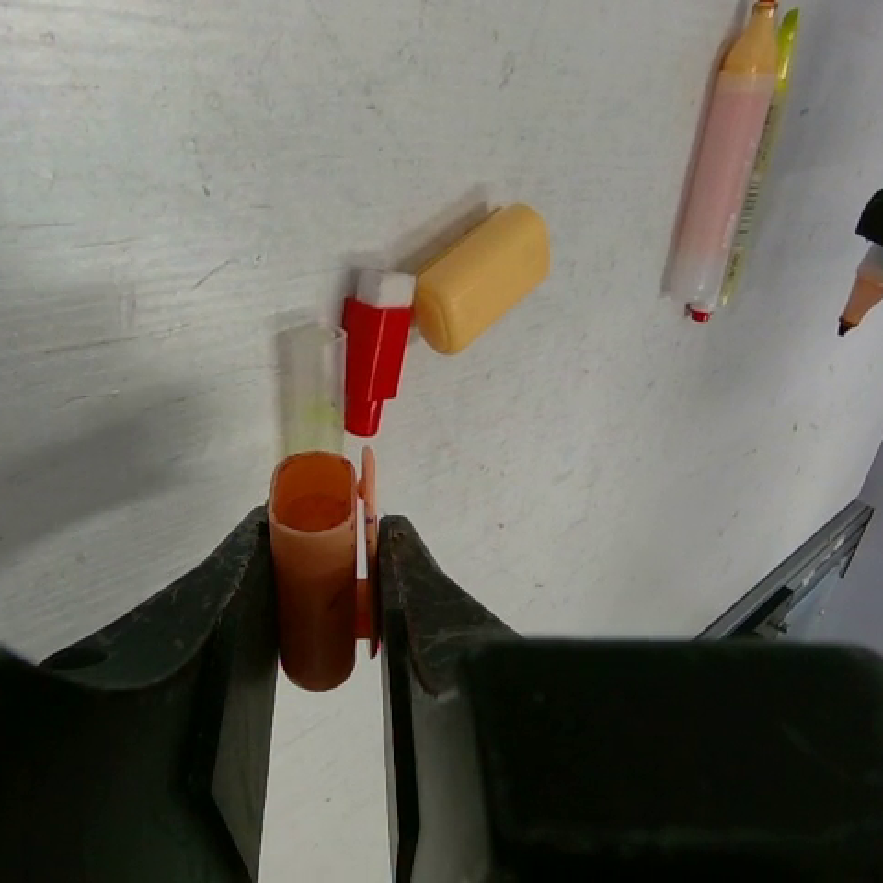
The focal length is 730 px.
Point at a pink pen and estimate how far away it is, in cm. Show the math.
Position in the image: (744, 92)
Opposite edges: (699, 152), (751, 165)
Size in pixels = √((751 - 699)² + (165 - 152)²) = 54 px
Real size ≈ 1.9 cm
Depth = focal length × real size / size in pixels = 730 × 1.9 / 54 = 25.7 cm
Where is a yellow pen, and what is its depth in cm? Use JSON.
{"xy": [788, 32], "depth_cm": 25.0}
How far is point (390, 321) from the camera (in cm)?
17.1
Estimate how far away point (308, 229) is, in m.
0.159
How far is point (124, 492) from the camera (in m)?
0.155
